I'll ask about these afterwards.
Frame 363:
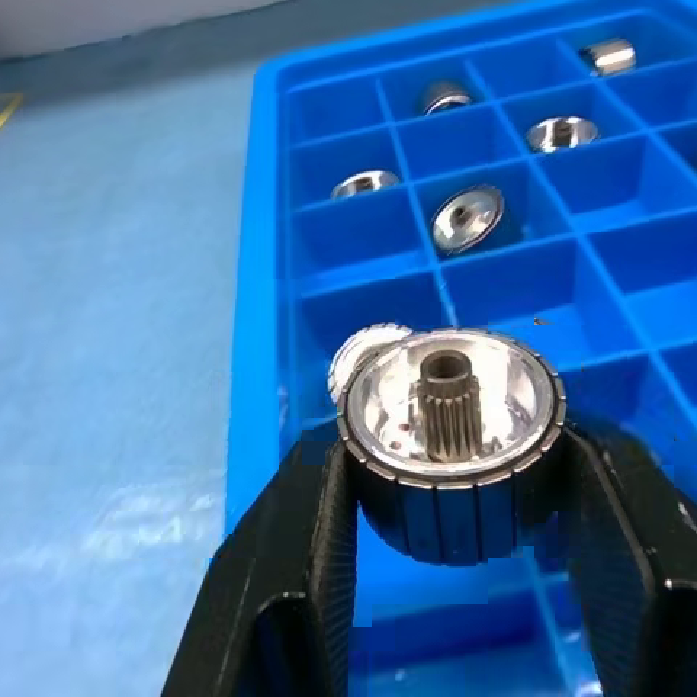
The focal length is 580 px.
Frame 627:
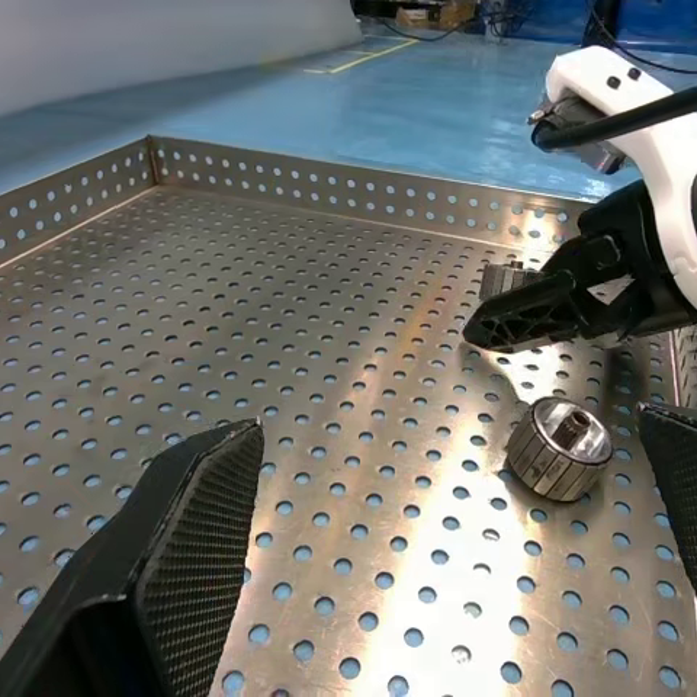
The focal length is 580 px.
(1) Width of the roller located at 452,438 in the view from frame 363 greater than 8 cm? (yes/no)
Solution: no
